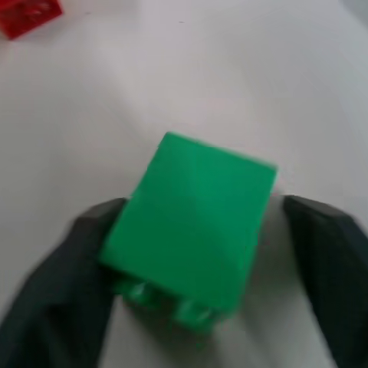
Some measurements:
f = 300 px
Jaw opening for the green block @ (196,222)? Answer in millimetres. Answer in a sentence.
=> To grasp the green block @ (196,222), the gripper must open about 35 mm.
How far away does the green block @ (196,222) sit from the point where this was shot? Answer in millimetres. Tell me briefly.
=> The scene depth at the green block @ (196,222) is 77 mm.
